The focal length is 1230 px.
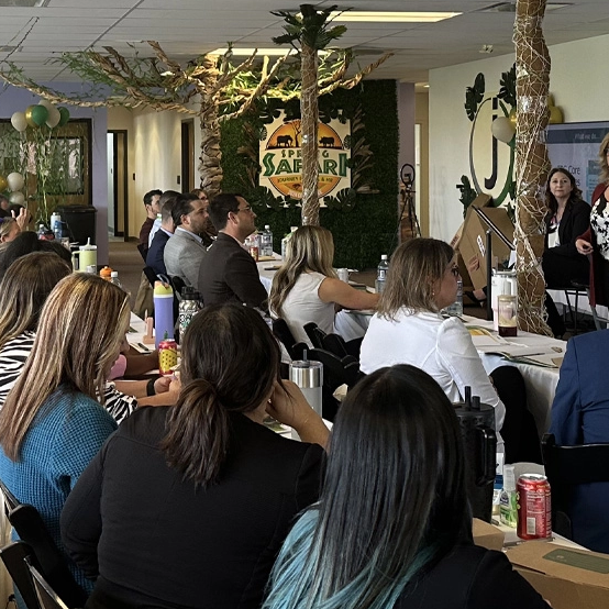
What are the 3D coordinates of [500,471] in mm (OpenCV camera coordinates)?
(503, 426, 3164)

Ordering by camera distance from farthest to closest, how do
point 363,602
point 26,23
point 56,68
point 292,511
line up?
point 56,68 > point 26,23 > point 292,511 > point 363,602

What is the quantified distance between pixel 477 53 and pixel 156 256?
583cm

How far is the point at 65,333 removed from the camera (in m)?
3.14

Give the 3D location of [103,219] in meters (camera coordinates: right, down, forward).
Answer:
(-3.13, -1.33, 19.06)

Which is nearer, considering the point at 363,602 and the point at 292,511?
the point at 363,602

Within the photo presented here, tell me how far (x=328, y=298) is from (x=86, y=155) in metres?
13.4

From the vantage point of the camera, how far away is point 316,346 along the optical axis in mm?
5999

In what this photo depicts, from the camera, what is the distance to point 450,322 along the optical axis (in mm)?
4225

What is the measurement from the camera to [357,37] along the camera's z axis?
38.2 feet

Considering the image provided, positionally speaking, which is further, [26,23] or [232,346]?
[26,23]

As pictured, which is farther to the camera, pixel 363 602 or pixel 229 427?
pixel 229 427

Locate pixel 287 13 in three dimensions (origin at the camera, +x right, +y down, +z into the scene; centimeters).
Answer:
(-14, -232, 975)

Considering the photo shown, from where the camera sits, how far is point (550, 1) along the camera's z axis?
30.2 feet

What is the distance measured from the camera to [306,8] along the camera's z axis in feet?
30.8

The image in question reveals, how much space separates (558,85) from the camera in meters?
12.4

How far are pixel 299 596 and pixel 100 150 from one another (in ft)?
57.7

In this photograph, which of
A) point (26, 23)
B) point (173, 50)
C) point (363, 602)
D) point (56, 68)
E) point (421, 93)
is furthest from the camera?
point (421, 93)

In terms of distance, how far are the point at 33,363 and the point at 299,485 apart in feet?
3.69

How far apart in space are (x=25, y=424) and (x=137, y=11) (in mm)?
6938

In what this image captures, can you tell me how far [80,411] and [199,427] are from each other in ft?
2.86

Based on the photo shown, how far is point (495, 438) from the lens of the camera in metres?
3.09

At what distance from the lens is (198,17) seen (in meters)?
9.89
